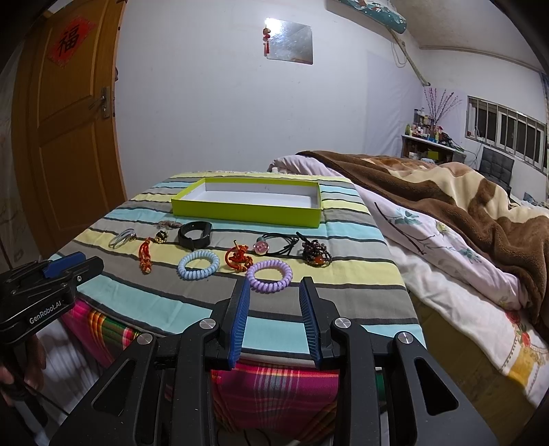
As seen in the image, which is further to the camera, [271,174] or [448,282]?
[271,174]

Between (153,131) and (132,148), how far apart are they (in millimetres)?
195

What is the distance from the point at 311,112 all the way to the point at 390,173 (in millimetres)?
1025

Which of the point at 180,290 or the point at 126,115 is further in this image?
the point at 126,115

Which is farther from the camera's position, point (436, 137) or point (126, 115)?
point (436, 137)

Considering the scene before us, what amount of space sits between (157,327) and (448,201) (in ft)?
2.824

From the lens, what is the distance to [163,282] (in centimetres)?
22.3

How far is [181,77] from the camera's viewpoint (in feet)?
3.410

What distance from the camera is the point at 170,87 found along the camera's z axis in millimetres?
1045

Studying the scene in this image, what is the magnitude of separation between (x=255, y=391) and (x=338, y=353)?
0.352ft

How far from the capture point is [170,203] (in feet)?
1.435

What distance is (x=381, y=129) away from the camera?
180.7cm

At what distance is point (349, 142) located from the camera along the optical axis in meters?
1.744

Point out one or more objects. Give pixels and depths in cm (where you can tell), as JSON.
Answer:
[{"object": "purple coil hair tie", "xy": [269, 275]}, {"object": "pink bead", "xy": [261, 247], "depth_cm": 28.2}, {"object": "black wristband", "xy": [193, 235]}, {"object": "dark bead bracelet", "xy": [316, 254]}, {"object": "blue coil hair tie", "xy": [199, 265]}, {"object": "brown blanket", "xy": [446, 202], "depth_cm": 56.0}]

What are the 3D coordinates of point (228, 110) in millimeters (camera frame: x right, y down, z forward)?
(-311, -831, 1279)

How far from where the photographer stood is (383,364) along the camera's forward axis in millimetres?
62

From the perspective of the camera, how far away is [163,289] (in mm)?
213

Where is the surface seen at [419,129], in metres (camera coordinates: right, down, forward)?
(1.752, -1.211, 1.855)
